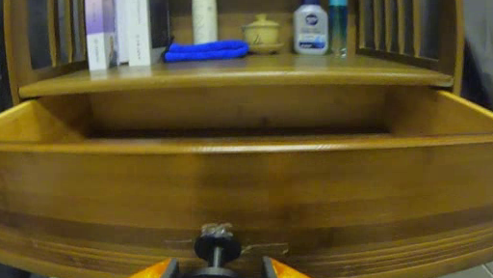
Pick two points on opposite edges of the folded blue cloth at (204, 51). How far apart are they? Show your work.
True span ~ 13.2 cm
Edge pixels: (163, 54), (248, 48)
Span in the image = sqrt((248 - 163)**2 + (54 - 48)**2) = 85 px
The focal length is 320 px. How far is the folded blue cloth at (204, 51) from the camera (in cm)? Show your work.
Depth = focal length * true span / span in the image = 320 * 13.2 / 85 = 49.7 cm
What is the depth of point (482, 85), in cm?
74.5
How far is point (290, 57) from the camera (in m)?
0.484
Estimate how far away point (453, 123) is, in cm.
27.1
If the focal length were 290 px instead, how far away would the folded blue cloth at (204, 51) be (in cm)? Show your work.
Depth = focal length * true span / span in the image = 290 * 13.2 / 85 = 45.0 cm
